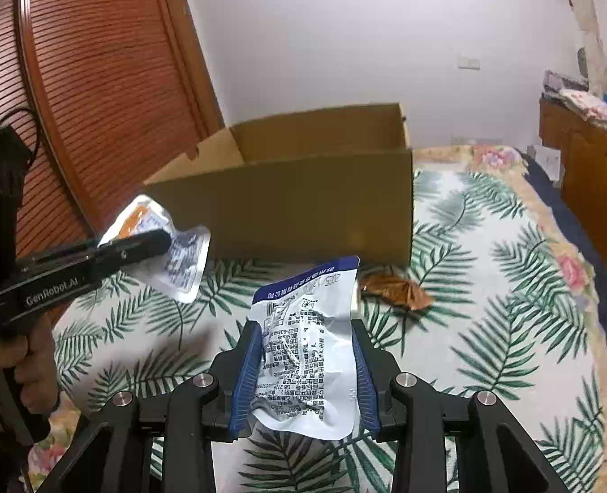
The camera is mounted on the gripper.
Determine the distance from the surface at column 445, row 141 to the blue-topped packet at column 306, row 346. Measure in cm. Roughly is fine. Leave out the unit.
216
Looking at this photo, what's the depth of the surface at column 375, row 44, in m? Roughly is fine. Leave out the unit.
1.48
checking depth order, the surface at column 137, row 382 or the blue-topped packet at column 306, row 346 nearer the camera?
blue-topped packet at column 306, row 346
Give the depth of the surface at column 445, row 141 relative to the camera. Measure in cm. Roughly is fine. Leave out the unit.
178
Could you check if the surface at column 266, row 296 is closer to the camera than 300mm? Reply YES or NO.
YES
